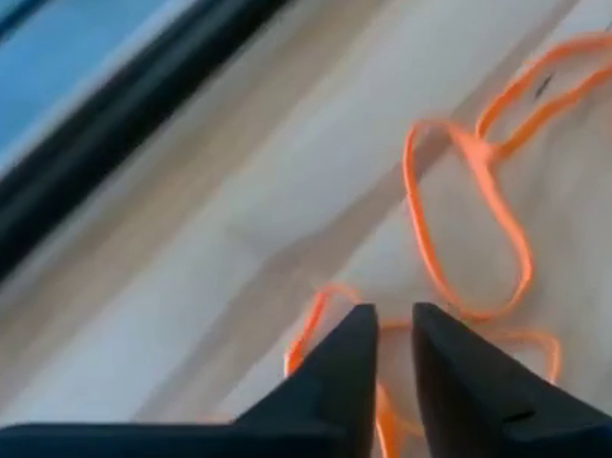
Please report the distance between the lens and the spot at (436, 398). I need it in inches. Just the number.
3.2
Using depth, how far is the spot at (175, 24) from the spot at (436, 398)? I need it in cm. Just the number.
17.8
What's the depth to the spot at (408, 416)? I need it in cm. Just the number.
15.1
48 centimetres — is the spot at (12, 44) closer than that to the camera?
No
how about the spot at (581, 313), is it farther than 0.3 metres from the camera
No
